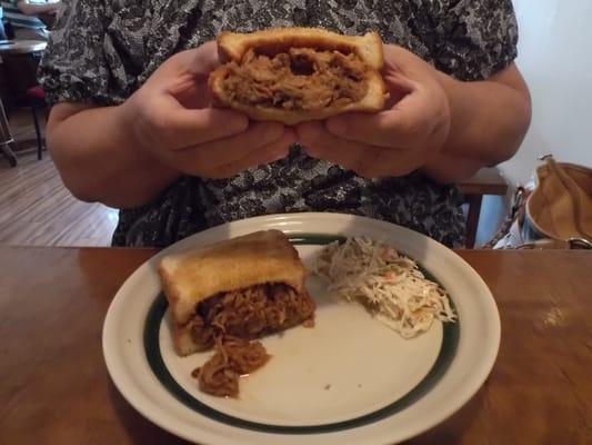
Operator: Estimate the depth separation of point (342, 206) relative to the sandwich held in hands at (298, 75).
Robot: About 17.2 cm.
Operator: What depth would a depth sensor at the camera report for point (231, 325)?
Robot: About 66.6 cm.
Operator: distance from camera to point (388, 154)?
Robot: About 68.5 cm.
Operator: From this vantage point, how far off is point (211, 261)?
Robot: About 68.8 cm.
